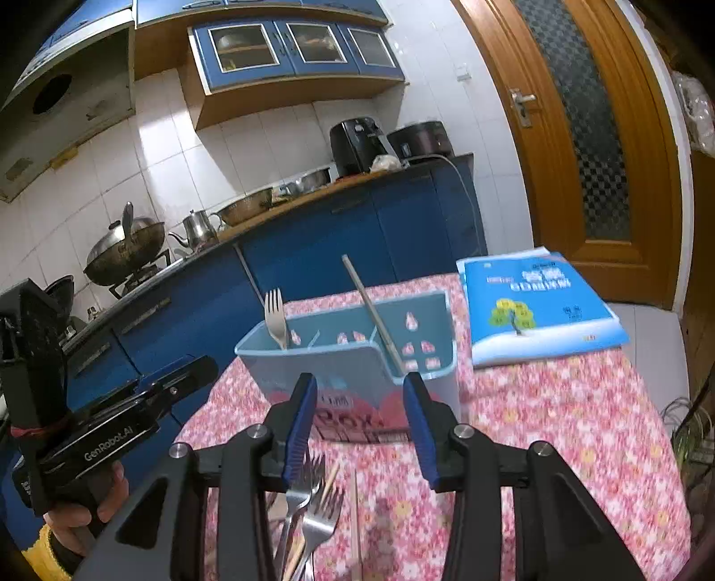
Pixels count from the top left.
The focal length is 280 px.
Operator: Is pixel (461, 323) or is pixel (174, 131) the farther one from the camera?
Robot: Pixel (174, 131).
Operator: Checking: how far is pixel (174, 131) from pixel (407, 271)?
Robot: 115.5 centimeters.
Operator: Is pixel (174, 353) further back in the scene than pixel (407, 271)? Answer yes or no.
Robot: No.
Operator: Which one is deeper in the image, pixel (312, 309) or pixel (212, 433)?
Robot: Pixel (312, 309).
